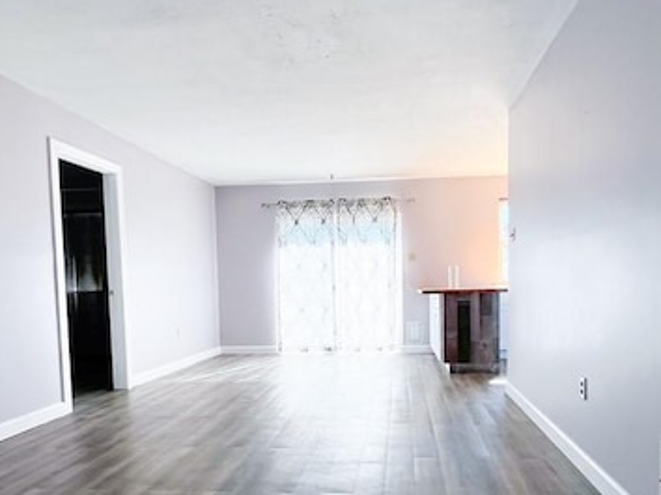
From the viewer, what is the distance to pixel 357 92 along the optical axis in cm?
406

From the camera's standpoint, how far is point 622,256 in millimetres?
2035

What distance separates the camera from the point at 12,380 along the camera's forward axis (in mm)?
3564

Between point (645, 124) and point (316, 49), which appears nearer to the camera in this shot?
point (645, 124)

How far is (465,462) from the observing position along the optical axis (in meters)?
2.61

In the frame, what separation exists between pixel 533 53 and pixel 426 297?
174 inches

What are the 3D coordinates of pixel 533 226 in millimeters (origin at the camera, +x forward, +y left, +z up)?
(3503, -1425, 125)

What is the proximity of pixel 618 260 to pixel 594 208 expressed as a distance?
37cm

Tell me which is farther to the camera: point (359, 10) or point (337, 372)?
point (337, 372)

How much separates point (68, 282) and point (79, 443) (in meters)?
2.80

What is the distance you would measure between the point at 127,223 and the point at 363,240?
10.7 feet

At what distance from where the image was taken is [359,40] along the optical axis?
3.19 m

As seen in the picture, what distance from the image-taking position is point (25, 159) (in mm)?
3954

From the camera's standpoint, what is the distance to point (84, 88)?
401 cm

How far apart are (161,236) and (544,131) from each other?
4.39 metres

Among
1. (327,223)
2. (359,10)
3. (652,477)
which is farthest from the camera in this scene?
(327,223)

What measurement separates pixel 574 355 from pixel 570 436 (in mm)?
451

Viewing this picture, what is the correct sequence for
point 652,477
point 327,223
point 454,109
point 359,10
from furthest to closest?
point 327,223, point 454,109, point 359,10, point 652,477

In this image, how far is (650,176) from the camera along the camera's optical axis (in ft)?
5.96

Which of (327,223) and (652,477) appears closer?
(652,477)

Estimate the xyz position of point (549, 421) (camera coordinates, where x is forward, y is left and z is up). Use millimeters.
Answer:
(2983, -1378, -1094)

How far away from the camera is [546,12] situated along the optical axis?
2.83 metres

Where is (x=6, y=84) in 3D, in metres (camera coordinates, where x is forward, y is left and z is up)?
(3.81, 2.22, 1.08)
